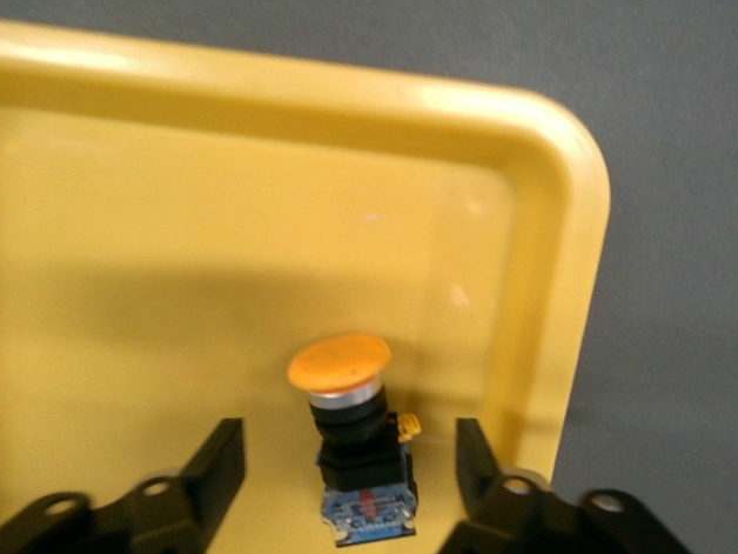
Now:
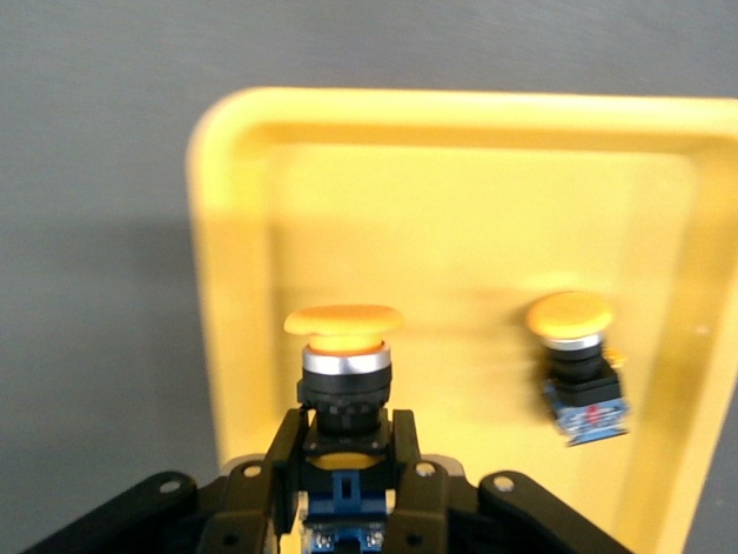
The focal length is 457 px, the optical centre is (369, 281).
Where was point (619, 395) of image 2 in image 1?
[401, 479]
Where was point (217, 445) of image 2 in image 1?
out of view
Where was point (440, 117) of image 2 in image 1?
[149, 71]
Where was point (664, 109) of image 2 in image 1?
[441, 92]
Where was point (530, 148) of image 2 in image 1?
[304, 141]
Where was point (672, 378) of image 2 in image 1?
hidden
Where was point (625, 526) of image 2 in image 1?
out of view
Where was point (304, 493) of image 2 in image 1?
moved
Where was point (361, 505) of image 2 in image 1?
moved
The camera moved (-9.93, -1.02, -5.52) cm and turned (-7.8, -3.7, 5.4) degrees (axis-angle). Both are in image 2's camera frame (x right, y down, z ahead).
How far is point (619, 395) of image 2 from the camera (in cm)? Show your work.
Same point in image 1: (401, 479)
Lens distortion: small
Corrected for the turn = (401, 479) rotated by (7.8, 3.7, -5.4) degrees = (444, 405)
Parallax in x = 444 − 619 = -175 px
Pixels from centre = 444 − 369 = 75 px
Depth = (focal length × move right − pixels from centre × move ahead) / parallax = (457 × (-9.93) − 75 × (-5.52)) / (-175) = (-4538.01 − (-414)) / (-175) = -4124.01 / (-175) = 23.6 cm
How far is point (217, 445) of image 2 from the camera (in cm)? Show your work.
Same point in image 1: out of view, so can't triangulate
Estimated depth ≈ 29.2 cm
